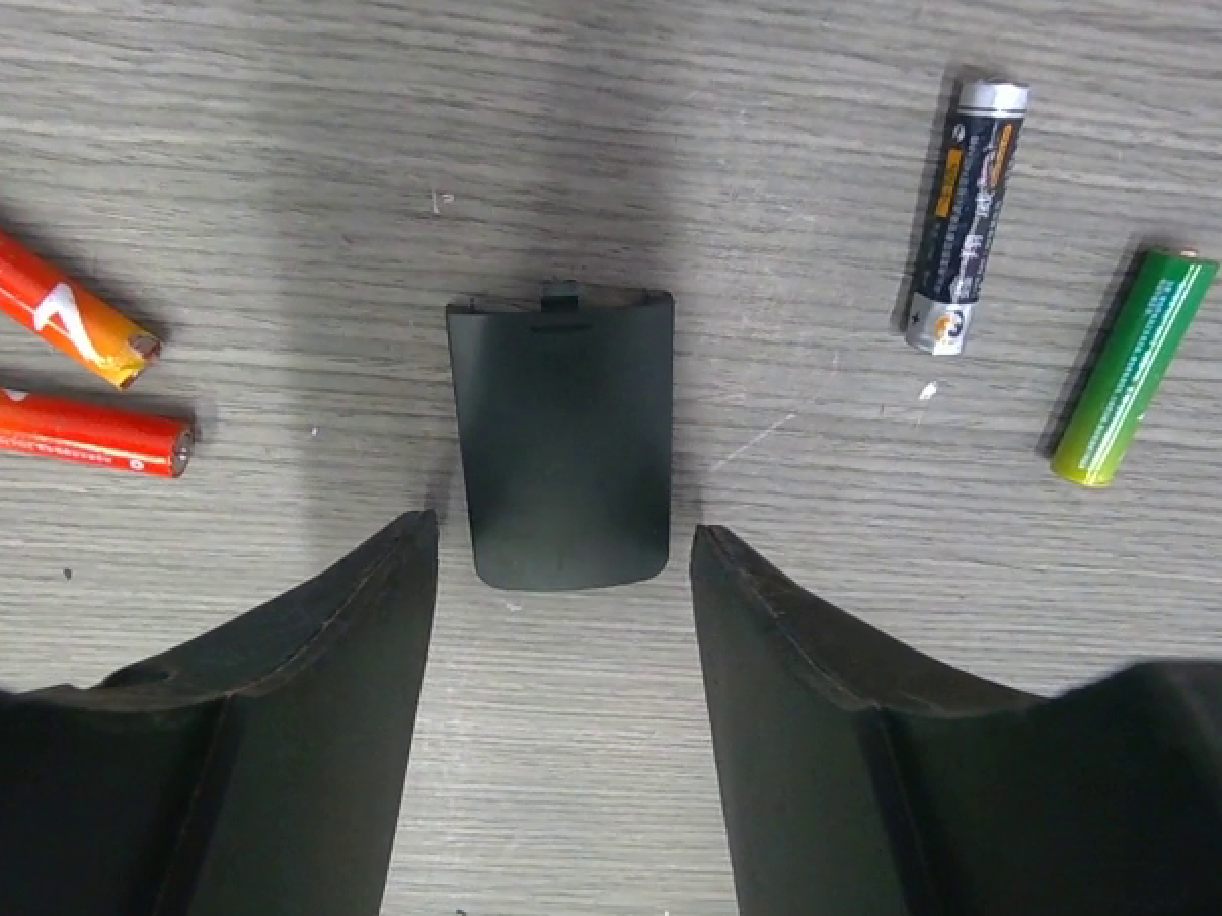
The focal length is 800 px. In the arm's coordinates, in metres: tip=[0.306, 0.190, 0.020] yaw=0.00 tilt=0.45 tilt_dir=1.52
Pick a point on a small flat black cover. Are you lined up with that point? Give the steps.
Small flat black cover: at (562, 436)
Spot straight below the gripper: (561, 535)
Offset right in the picture ≈ 0.000 m
Offset up in the picture ≈ 0.021 m
Picture right, in the arm's axes = (cos(yaw), sin(yaw)) = (cos(0.00), sin(0.00)) = (1.000, 0.000)
Picture up, in the arm's axes = (-sin(yaw), cos(yaw)) = (0.000, 1.000)
Move = offset right * picture right + offset up * picture up = 0.000 * (1.000, 0.000) + 0.021 * (0.000, 1.000) = (0.000, 0.021) m
New position = tip + move = (0.306, 0.190) + (0.000, 0.021) = (0.306, 0.211) m
Distance to move = sqrt(0.000^2 + 0.021^2) = 0.021 m
Lined up (within 0.02 m)? 0.021 >= 0.02, so no
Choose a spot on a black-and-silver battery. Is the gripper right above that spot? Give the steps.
Black-and-silver battery: at (963, 211)
Spot straight below the gripper: (561, 535)
Offset right in the picture ≈ 0.062 m
Offset up in the picture ≈ 0.060 m
Picture right, in the arm's axes = (cos(yaw), sin(yaw)) = (cos(0.00), sin(0.00)) = (1.000, 0.000)
Picture up, in the arm's axes = (-sin(yaw), cos(yaw)) = (0.000, 1.000)
Move = offset right * picture right + offset up * picture up = 0.062 * (1.000, 0.000) + 0.060 * (0.000, 1.000) = (0.062, 0.060) m
New position = tip + move = (0.306, 0.190) + (0.062, 0.060) = (0.368, 0.250) m
Distance to move = sqrt(0.062^2 + 0.060^2) = 0.086 m
Lined up (within 0.02 m)? 0.086 >= 0.02, so no
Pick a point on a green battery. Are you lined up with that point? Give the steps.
Green battery: at (1135, 365)
Spot straight below the gripper: (561, 535)
Offset right in the picture ≈ 0.099 m
Offset up in the picture ≈ 0.035 m
Picture right, in the arm's axes = (cos(yaw), sin(yaw)) = (cos(0.00), sin(0.00)) = (1.000, 0.000)
Picture up, in the arm's axes = (-sin(yaw), cos(yaw)) = (0.000, 1.000)
Move = offset right * picture right + offset up * picture up = 0.099 * (1.000, 0.000) + 0.035 * (0.000, 1.000) = (0.099, 0.035) m
New position = tip + move = (0.306, 0.190) + (0.099, 0.035) = (0.405, 0.225) m
Distance to move = sqrt(0.099^2 + 0.035^2) = 0.105 m
Lined up (within 0.02 m)? 0.105 >= 0.02, so no
